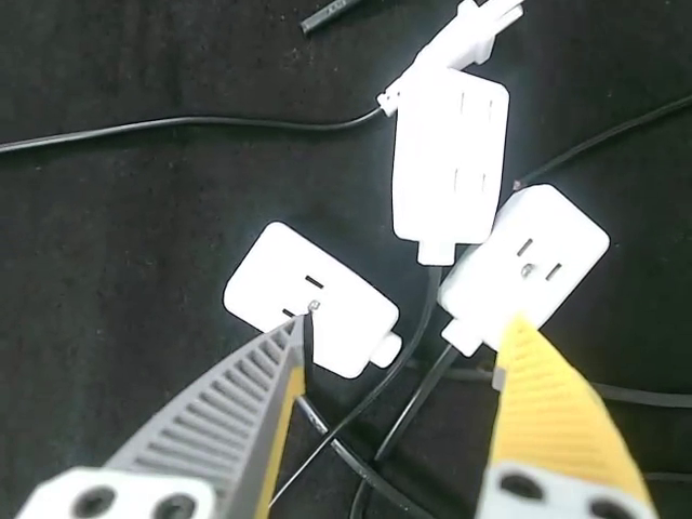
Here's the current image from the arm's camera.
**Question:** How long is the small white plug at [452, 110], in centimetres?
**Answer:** 5.6 centimetres.

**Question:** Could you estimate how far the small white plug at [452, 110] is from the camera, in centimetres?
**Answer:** I'd estimate 13.9 centimetres.

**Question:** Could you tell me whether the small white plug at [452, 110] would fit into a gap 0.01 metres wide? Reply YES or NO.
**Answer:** NO.

